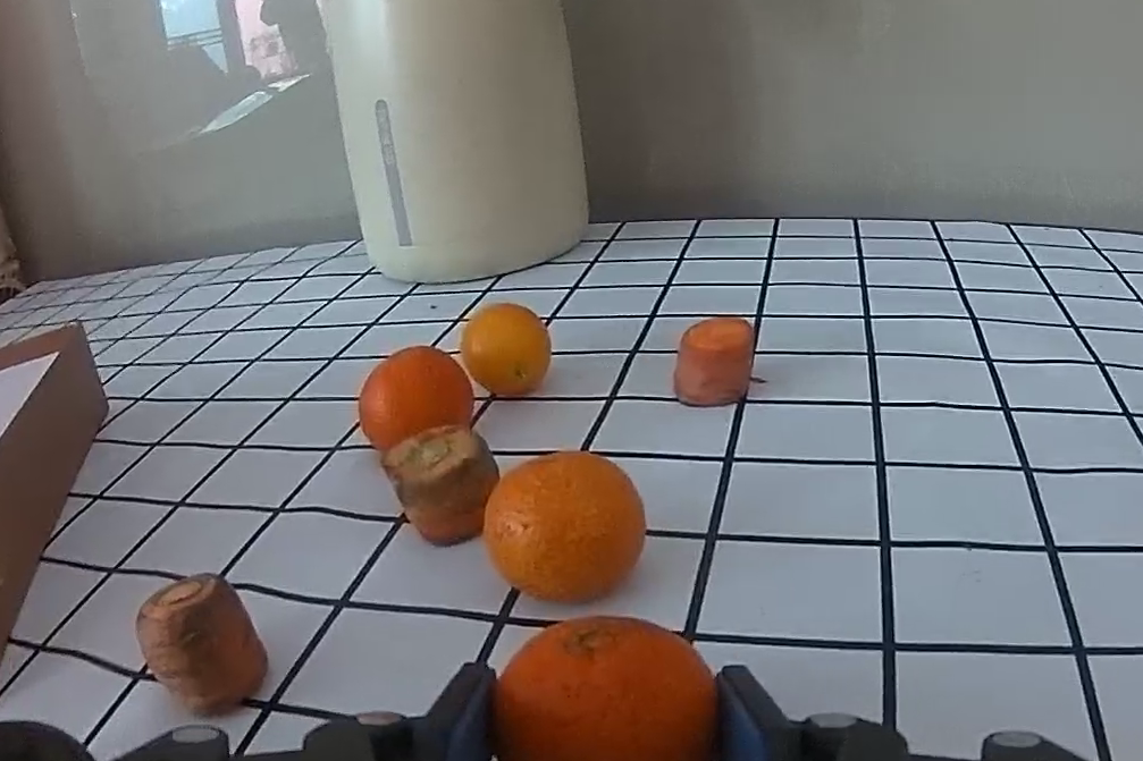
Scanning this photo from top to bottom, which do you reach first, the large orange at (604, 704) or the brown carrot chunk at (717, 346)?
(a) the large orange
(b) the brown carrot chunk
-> (b)
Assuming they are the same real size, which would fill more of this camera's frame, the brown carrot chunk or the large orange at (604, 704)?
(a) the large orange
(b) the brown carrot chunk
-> (a)
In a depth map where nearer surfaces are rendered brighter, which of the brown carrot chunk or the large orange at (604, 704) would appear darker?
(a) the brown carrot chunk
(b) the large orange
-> (a)
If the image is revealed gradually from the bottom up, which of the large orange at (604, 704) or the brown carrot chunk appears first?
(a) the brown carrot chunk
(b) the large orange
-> (b)
